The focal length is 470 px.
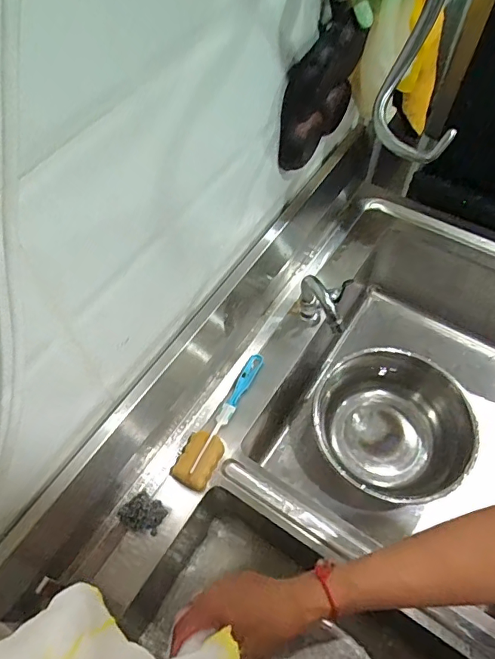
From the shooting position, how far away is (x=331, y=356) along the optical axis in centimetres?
96.7

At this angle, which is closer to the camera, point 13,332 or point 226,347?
point 13,332

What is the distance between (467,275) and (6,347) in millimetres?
782

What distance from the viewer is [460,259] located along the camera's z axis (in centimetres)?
84.8

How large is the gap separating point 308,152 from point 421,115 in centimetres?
32.4

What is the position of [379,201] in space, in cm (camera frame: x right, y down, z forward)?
(25.5, -24.9, 91.6)

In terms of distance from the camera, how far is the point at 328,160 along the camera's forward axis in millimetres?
899

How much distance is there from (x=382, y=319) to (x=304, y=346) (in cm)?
34.7

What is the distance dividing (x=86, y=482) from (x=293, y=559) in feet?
1.203

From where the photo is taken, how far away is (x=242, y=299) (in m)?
0.713

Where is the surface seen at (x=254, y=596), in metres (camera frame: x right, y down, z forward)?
(0.005, 0.228, 0.408)

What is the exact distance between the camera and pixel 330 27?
1.839ft

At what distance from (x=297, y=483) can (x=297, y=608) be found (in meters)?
0.440

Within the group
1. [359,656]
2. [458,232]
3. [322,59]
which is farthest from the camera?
[458,232]

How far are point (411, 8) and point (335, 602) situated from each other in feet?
2.424

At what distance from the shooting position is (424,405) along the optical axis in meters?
0.804

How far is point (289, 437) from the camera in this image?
2.855 ft

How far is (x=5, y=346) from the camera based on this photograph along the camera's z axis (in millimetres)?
365

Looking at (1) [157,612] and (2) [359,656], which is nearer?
(2) [359,656]

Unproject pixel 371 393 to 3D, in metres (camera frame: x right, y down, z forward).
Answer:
(0.231, 0.120, 0.892)

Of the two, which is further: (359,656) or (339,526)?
(339,526)

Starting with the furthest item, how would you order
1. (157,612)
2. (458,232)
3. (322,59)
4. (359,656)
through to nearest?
(458,232)
(157,612)
(322,59)
(359,656)

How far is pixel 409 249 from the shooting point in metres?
0.892
